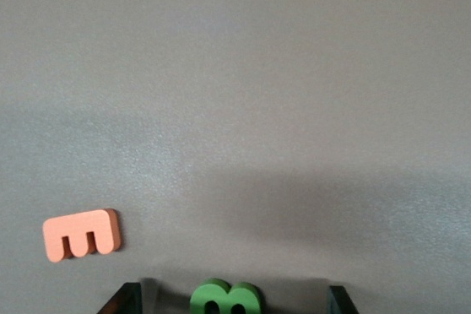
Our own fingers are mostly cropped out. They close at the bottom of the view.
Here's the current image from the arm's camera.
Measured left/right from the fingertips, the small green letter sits 0.3 cm left.
